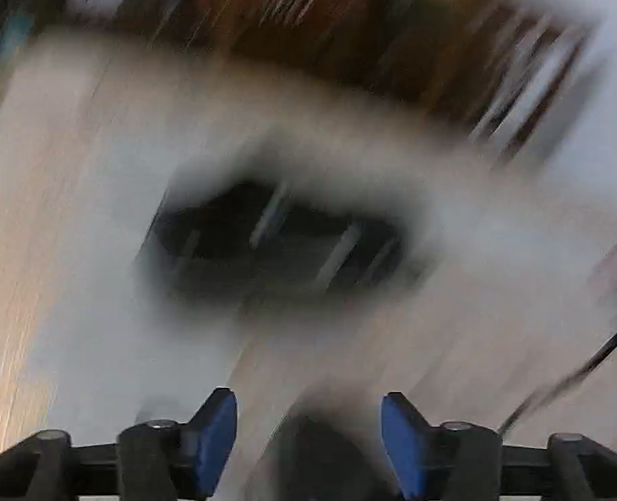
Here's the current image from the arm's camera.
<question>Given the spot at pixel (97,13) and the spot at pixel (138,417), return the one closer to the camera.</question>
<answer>Of the spot at pixel (97,13) and the spot at pixel (138,417), the one in front from the camera's view is the spot at pixel (138,417).</answer>
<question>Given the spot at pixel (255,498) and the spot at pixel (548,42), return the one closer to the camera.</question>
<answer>Of the spot at pixel (255,498) and the spot at pixel (548,42), the one in front from the camera's view is the spot at pixel (255,498).</answer>
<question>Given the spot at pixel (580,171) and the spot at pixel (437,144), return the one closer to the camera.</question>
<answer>Of the spot at pixel (580,171) and the spot at pixel (437,144), the one in front from the camera's view is the spot at pixel (437,144).</answer>
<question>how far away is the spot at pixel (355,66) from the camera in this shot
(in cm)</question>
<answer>The z-distance from the camera to the spot at pixel (355,66) is 163.0 cm.</answer>
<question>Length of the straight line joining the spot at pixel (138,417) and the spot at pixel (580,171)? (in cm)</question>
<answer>The Euclidean distance from the spot at pixel (138,417) to the spot at pixel (580,171) measures 138.0 cm.</answer>
